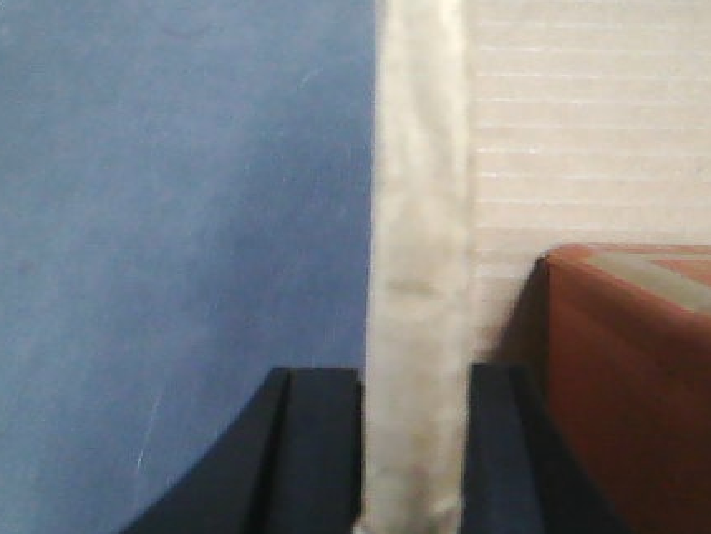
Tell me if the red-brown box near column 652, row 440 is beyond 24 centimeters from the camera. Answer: no
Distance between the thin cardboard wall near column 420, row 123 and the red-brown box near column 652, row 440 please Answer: 10.9 centimeters
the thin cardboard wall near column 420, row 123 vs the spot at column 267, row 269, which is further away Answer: the spot at column 267, row 269
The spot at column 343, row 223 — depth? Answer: 60.1 centimeters
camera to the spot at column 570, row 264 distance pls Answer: 21.3 centimeters
